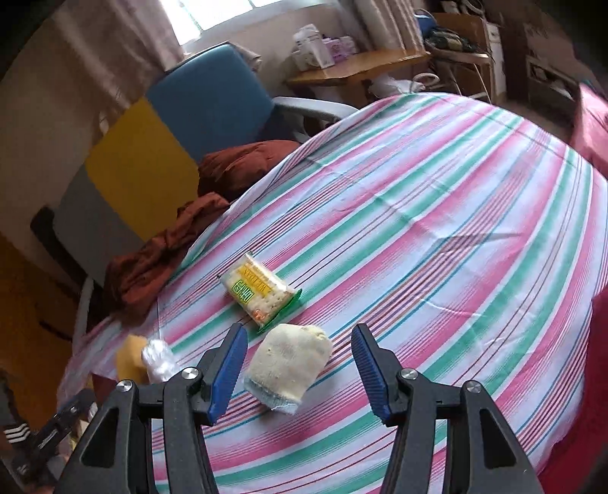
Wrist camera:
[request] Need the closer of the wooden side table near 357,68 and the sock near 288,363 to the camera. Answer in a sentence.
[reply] Between the wooden side table near 357,68 and the sock near 288,363, the one more in the foreground is the sock.
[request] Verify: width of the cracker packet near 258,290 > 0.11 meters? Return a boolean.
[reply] false
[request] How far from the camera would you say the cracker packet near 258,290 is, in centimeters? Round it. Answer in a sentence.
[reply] The range from the camera to the cracker packet near 258,290 is 24 centimeters.
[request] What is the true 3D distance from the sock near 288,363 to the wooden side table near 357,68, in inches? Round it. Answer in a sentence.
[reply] Taking depth into account, the sock near 288,363 and the wooden side table near 357,68 are 37 inches apart.
